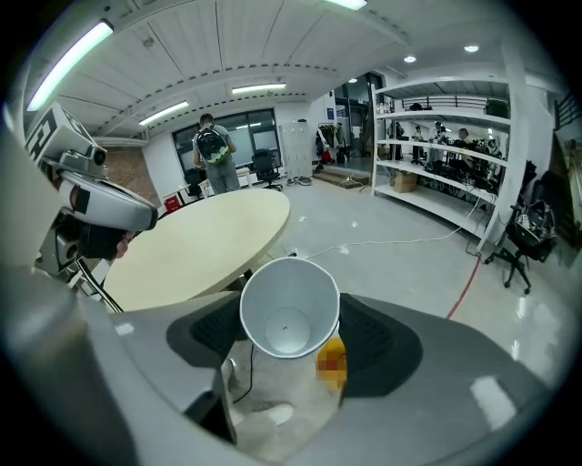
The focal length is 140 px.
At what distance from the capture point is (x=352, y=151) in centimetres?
576.7

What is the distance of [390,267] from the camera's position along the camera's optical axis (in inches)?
40.95

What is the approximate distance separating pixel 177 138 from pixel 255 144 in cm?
288.0

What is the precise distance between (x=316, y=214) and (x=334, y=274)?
117.3 centimetres

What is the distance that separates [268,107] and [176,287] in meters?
5.89

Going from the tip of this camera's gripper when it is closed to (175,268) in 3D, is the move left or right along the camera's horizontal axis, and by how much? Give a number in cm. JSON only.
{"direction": "left", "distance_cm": 32.6}

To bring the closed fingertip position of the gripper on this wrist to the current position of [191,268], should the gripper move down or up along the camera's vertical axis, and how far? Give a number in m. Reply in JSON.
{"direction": "down", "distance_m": 0.057}

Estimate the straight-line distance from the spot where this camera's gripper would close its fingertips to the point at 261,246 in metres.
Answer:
0.26

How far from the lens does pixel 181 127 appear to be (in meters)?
3.41

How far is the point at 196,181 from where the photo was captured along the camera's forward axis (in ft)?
12.59

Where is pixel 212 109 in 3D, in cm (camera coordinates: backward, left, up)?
(-335.2, 254.4, 390.1)

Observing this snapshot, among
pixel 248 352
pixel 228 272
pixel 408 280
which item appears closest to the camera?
pixel 228 272

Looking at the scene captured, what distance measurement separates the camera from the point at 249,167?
15.961 feet

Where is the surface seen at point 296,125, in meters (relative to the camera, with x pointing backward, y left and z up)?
(-4.036, -0.216, 3.480)

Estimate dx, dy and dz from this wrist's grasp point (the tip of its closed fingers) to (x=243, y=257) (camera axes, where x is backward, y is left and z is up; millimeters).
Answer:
(-226, 109, -20)

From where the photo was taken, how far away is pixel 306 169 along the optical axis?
482.8 centimetres

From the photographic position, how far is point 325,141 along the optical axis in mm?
4647

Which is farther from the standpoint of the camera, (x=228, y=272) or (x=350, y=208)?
(x=350, y=208)

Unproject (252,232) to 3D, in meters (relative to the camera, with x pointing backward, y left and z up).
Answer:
(-0.432, 0.119, -0.014)

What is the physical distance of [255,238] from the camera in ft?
1.31

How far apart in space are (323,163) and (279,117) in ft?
7.98

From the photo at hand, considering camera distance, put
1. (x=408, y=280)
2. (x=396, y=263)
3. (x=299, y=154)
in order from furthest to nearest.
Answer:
(x=299, y=154)
(x=396, y=263)
(x=408, y=280)

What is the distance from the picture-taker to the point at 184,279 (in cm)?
28.8

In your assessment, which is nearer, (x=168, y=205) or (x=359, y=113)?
(x=168, y=205)

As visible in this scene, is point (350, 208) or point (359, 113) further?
point (359, 113)

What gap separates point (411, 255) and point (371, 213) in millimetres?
946

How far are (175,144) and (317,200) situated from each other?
206.23 inches
